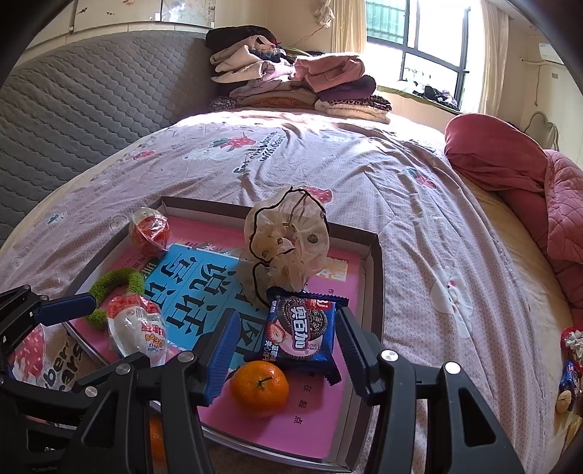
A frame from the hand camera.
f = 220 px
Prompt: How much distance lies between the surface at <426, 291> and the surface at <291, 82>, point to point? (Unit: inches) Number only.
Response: 47.4

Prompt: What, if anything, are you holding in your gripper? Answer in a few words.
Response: Nothing at all

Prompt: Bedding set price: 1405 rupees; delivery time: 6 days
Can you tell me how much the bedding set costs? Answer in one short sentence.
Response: The bedding set costs 1405 rupees.

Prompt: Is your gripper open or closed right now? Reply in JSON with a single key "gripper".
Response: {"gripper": "open"}

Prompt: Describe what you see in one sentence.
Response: A black gripper reaches over a dark-rimmed tray with a pink and blue base, holding oranges, crumpled packets and a clear plastic bag, on a bed with folded clothes piled behind it.

